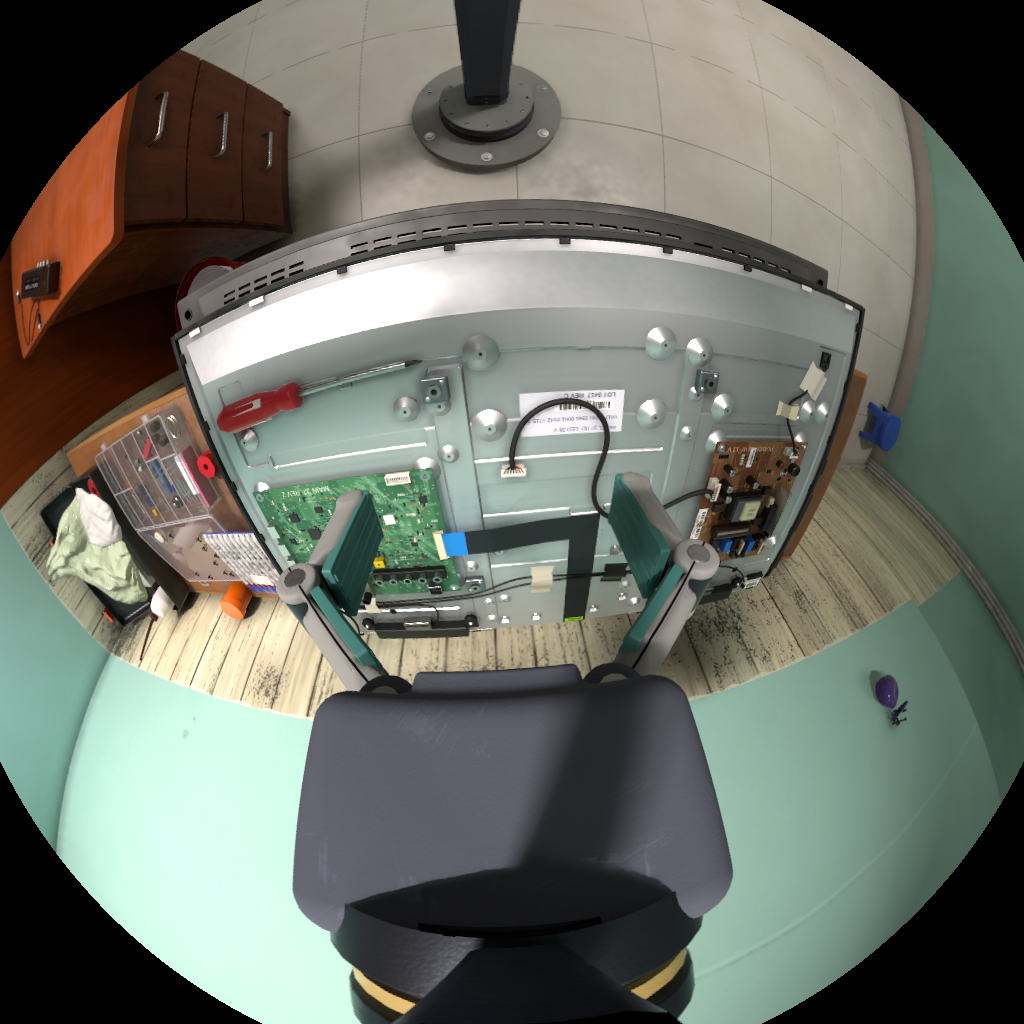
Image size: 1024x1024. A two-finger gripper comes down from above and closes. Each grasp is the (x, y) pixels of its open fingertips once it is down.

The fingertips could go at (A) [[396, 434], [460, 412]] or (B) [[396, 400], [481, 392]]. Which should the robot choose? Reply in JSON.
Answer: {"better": "B", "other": "slips"}

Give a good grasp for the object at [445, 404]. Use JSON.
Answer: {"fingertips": [[410, 398], [466, 392]]}

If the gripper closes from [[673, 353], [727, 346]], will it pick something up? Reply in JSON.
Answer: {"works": false, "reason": "slips"}

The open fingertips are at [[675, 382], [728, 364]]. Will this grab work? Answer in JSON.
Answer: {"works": true}

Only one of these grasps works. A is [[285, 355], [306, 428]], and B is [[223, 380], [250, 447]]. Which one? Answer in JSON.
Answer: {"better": "A", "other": "off_balance"}

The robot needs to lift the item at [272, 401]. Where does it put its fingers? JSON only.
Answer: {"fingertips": [[299, 364], [315, 413]]}

